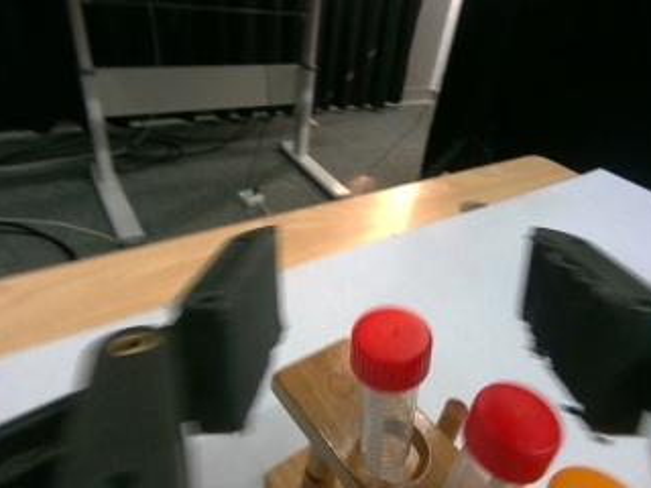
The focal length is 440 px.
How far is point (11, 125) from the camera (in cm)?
167.8
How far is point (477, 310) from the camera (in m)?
0.334
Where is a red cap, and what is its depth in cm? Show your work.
Pixel: (389, 340)
Edge pixels: (386, 391), (395, 308)
Span in the image = √((395 − 386)² + (391 − 308)²) = 83 px
Actual span ≈ 2.2 cm
Distance from the camera = focal length × actual span ÷ span in the image = 440 × 2.2 ÷ 83 = 11.7 cm
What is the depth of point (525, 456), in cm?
9.2
